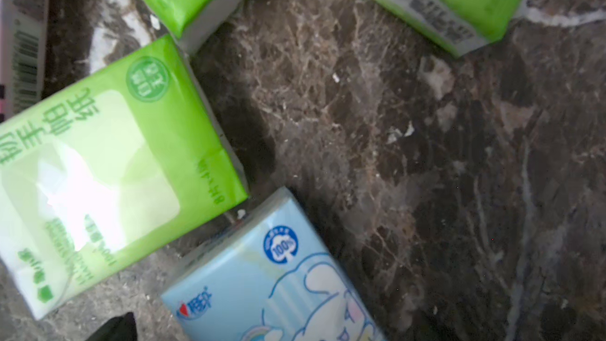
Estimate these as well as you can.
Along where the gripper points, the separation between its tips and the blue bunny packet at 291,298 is 5 mm.
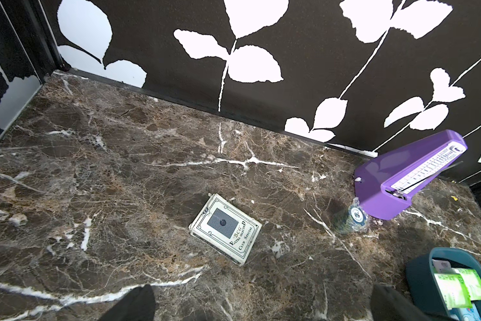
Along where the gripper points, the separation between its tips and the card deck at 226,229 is 192 mm.
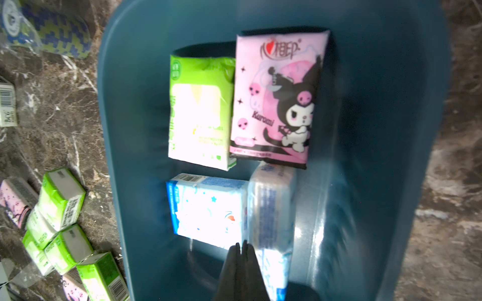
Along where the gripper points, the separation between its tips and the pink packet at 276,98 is 39 mm.
